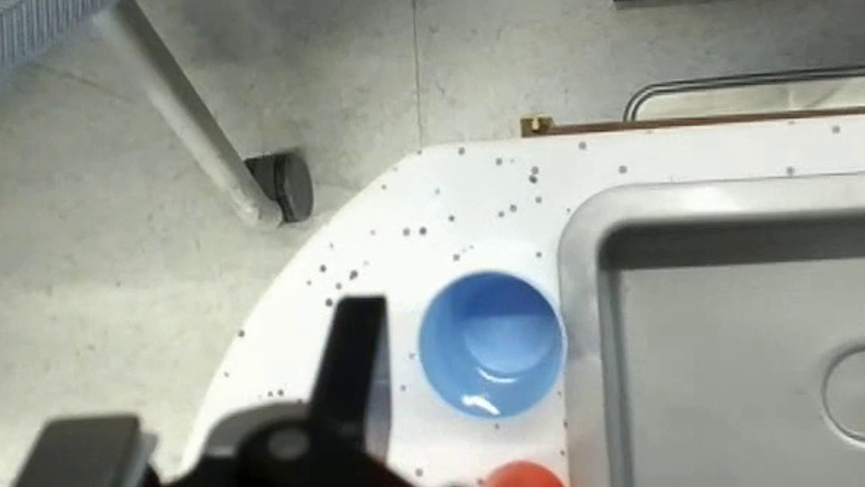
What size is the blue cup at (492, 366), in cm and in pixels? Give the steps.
Physical span ≈ 5.2 cm
Edges: (492, 272), (492, 418)
Span in the image = 418 − 272 = 146 px
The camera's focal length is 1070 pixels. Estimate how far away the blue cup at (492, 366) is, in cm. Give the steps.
Depth = focal length × physical span ÷ span in the image = 1070 × 5.2 ÷ 146 = 38.1 cm
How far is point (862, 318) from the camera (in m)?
0.456
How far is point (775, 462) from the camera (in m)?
0.456
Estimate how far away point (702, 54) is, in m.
0.951
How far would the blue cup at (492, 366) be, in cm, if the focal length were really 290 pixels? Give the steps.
Depth = focal length × physical span ÷ span in the image = 290 × 5.2 ÷ 146 = 10.3 cm
